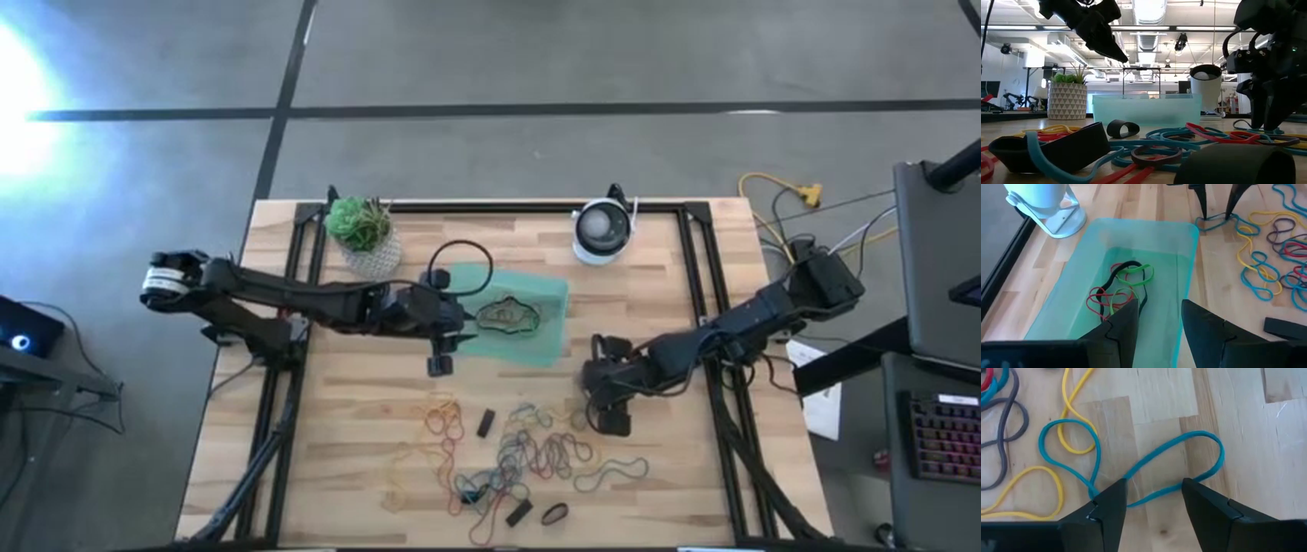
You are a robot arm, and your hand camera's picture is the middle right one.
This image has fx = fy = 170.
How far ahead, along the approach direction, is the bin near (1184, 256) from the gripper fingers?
199 millimetres
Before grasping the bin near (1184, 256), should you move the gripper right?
Yes
